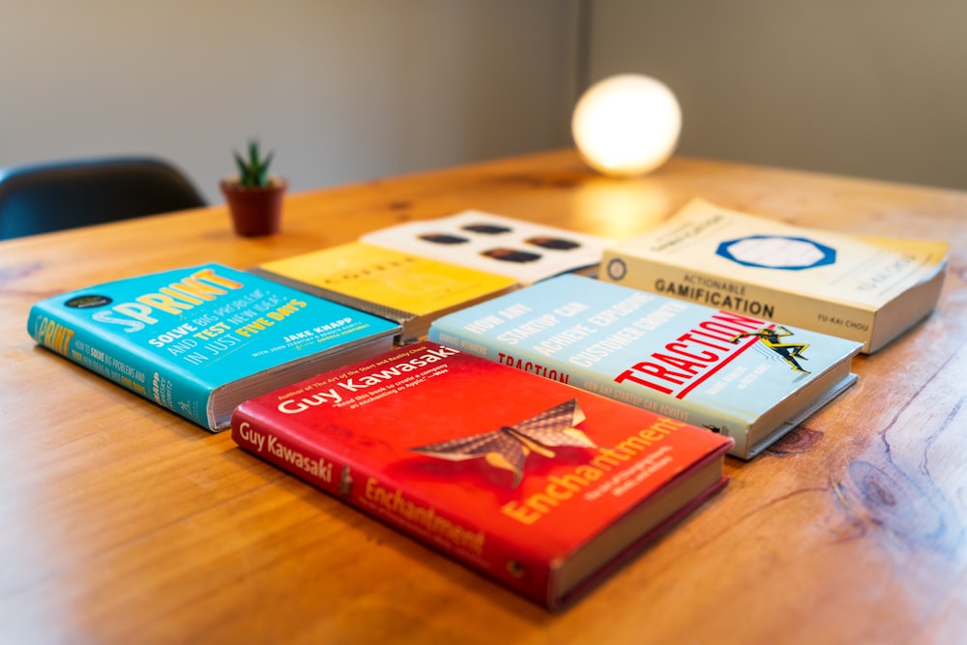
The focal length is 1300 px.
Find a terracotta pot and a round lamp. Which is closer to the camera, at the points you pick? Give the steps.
Terracotta pot: at (255, 207), depth ≈ 123.0 cm
Round lamp: at (627, 125), depth ≈ 154.4 cm
Compare the depths: 123.0 < 154.4
Closer to the camera: terracotta pot
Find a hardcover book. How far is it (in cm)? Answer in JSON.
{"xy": [487, 461], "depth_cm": 73.2}
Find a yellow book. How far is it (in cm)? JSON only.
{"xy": [784, 272], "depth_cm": 100.8}
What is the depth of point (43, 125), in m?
1.966
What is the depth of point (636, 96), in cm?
152.4
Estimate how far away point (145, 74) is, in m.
2.077
